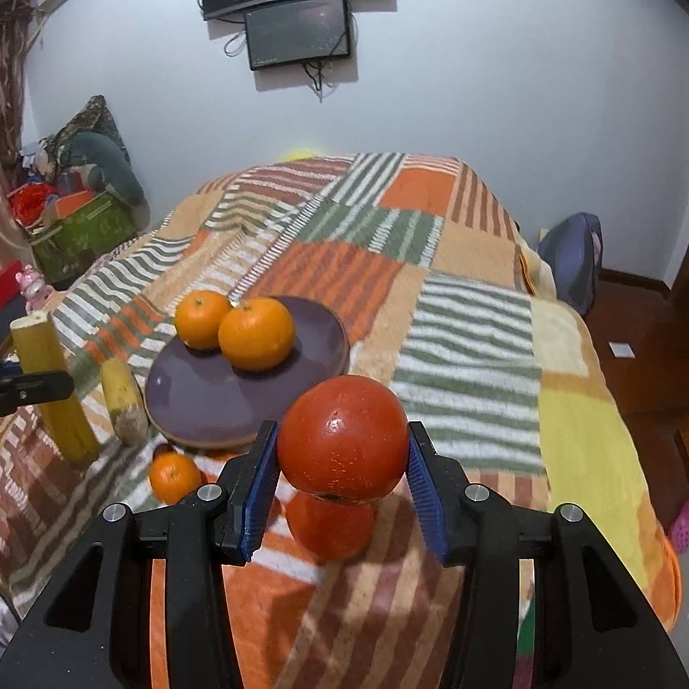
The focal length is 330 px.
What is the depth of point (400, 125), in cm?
105.1
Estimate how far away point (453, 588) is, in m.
0.145
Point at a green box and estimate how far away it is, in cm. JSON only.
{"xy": [82, 228], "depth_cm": 108.5}
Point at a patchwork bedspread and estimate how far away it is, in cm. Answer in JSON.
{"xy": [400, 243], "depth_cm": 43.1}
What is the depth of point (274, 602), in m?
0.144
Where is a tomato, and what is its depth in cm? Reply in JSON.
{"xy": [344, 434], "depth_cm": 9.2}
